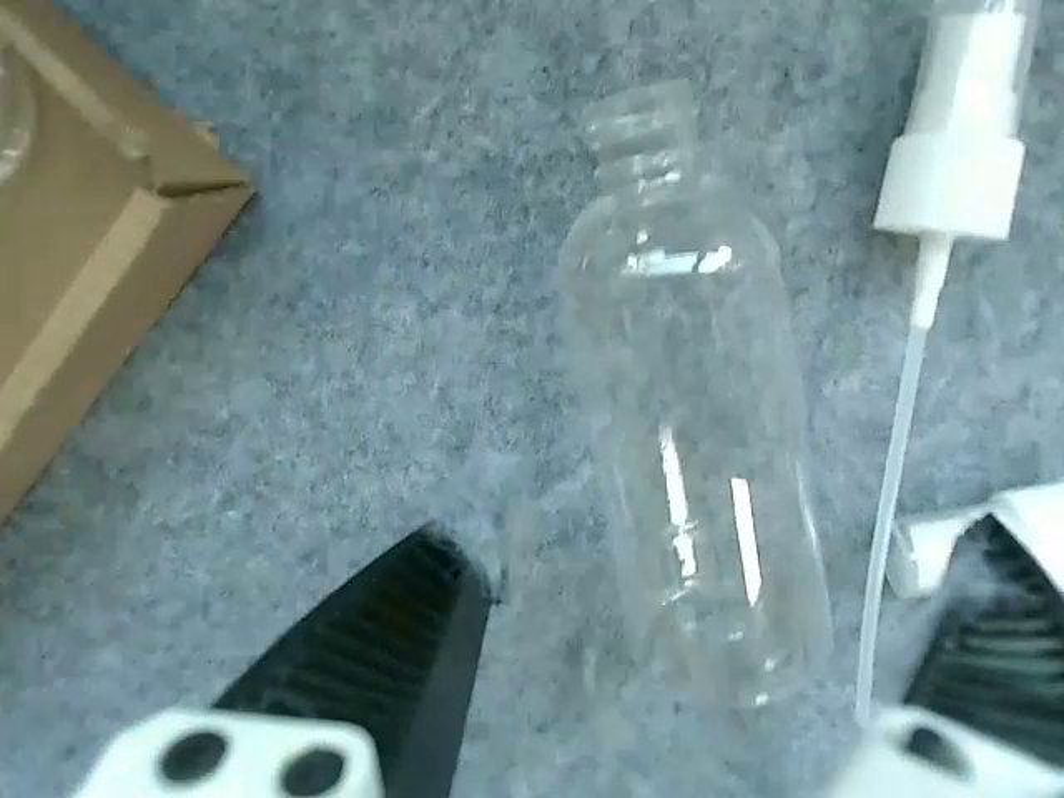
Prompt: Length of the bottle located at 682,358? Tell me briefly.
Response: Tip to tip, the bottle located at 682,358 measures about 148 millimeters.

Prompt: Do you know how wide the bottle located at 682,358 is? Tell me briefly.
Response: The true width of the bottle located at 682,358 is 48 millimeters.

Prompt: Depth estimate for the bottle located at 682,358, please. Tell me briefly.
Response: Seen from the camera, the bottle located at 682,358 lies at a depth of 164 millimeters.

